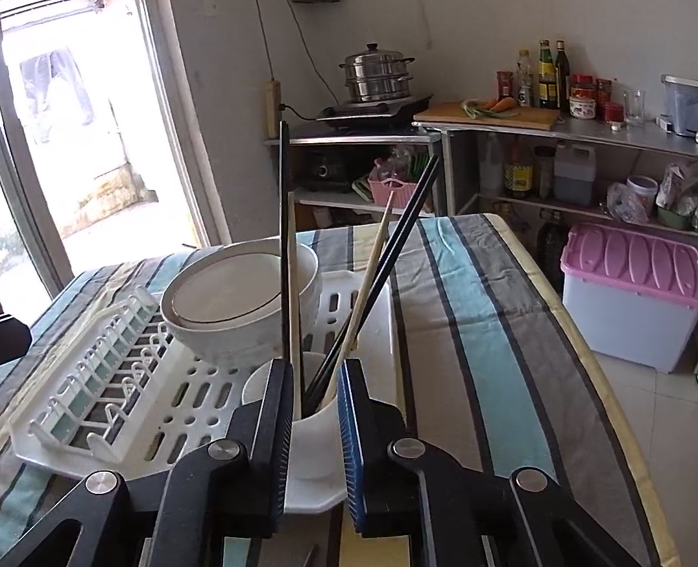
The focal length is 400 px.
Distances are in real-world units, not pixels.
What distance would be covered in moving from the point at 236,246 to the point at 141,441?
226 mm

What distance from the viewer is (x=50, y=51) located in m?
1.935

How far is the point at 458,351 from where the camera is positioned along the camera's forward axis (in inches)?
13.92

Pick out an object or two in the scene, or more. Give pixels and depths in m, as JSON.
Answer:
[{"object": "table", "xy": [477, 330], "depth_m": 0.373}, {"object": "white dish rack", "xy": [133, 408], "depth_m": 0.307}, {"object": "pink-lidded box", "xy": [639, 291], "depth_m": 0.946}]

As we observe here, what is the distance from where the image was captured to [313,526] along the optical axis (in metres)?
0.228

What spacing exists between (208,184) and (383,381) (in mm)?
1327

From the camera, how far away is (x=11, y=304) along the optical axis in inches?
38.08

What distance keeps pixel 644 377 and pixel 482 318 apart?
110.8 cm

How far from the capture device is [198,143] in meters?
1.336

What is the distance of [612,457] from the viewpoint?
22.5 centimetres

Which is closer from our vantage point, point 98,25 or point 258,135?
point 258,135

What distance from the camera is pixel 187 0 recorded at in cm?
107.5

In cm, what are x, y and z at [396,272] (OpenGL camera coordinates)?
(5.7, 1.3, -48.3)

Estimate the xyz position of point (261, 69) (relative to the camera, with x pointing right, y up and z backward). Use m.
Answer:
(-0.333, 0.853, -1.402)

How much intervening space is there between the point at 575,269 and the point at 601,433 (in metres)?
0.974

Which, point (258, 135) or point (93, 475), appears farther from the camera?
point (258, 135)

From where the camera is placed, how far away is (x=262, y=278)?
389 mm

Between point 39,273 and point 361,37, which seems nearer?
point 39,273
